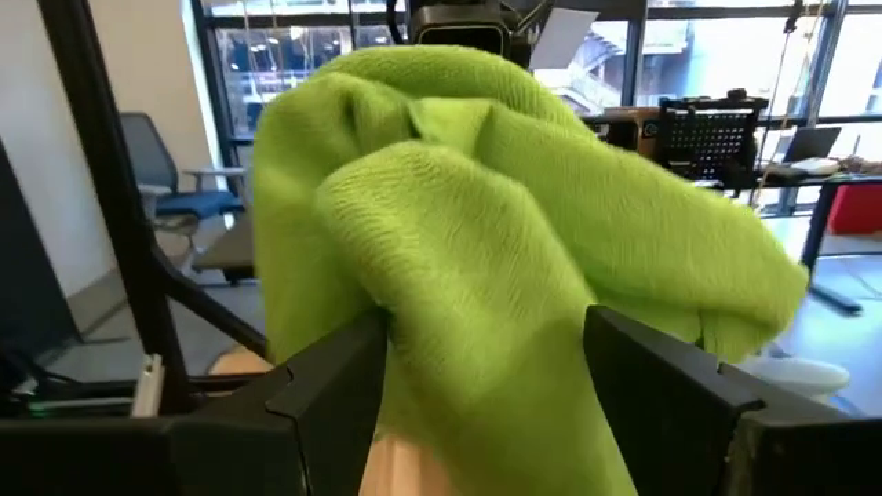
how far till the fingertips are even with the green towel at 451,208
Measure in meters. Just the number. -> 0.016
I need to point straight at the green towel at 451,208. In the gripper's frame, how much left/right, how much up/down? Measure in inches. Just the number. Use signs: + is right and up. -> -0.4, 1.0
